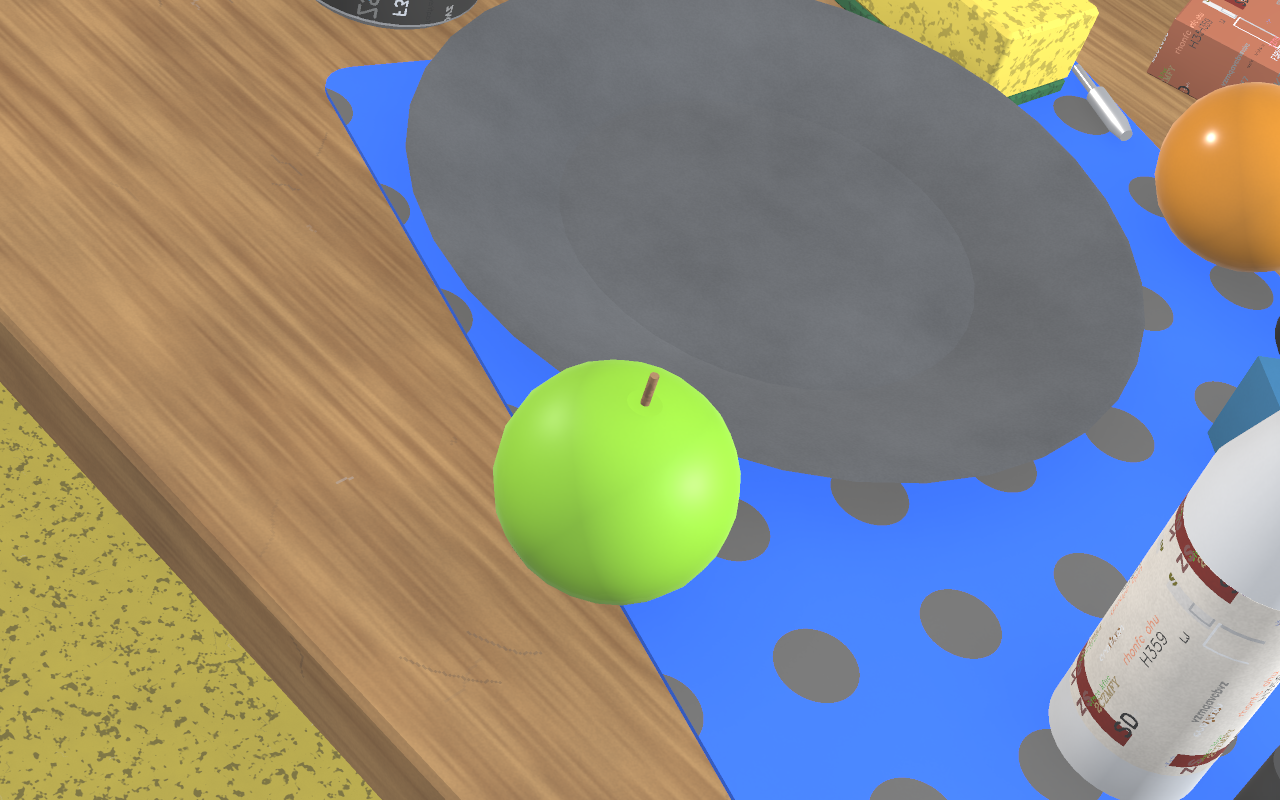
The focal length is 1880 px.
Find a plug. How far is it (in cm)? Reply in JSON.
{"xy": [1104, 106], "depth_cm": 75.1}
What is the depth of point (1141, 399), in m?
0.638
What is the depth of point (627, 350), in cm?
57.6
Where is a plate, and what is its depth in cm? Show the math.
Pixel: (781, 228)
Edge pixels: (432, 60), (1122, 389)
Span in pixels = √((1122 - 432)² + (389 - 60)²) = 764 px
Real span ≈ 25.3 cm
Distance from the camera = focal length × real span / span in pixels = 1880 × 25.3 / 764 = 62.3 cm
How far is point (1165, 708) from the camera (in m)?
0.487
